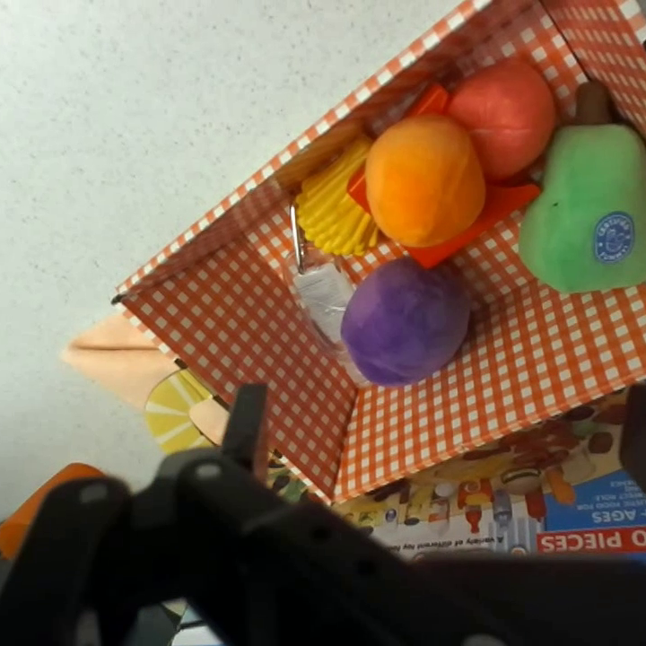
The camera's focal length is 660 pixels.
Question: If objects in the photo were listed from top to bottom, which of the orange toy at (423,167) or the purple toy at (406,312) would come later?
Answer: The purple toy

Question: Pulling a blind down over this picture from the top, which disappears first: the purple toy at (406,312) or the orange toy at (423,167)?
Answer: The orange toy

